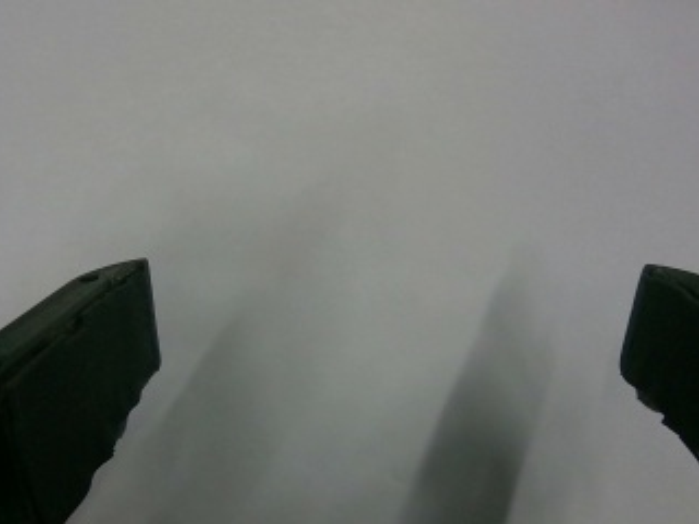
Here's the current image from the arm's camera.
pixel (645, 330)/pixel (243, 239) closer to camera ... pixel (645, 330)
